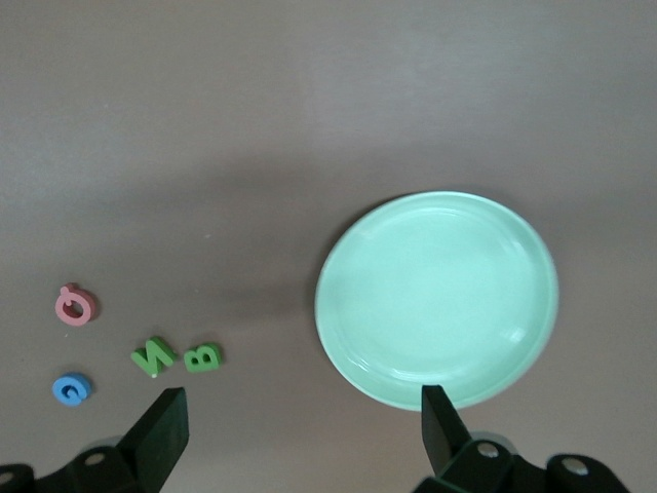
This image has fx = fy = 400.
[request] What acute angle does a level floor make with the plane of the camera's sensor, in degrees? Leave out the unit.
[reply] 16
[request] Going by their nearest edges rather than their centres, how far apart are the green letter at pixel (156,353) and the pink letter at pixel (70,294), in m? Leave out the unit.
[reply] 0.048
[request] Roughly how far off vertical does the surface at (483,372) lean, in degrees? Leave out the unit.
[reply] 45
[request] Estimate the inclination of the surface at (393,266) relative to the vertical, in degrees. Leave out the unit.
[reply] 89
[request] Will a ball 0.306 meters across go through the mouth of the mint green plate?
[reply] No.
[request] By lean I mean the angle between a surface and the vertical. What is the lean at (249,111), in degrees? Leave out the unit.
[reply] 90
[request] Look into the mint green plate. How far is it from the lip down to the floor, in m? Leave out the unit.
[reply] 0.023
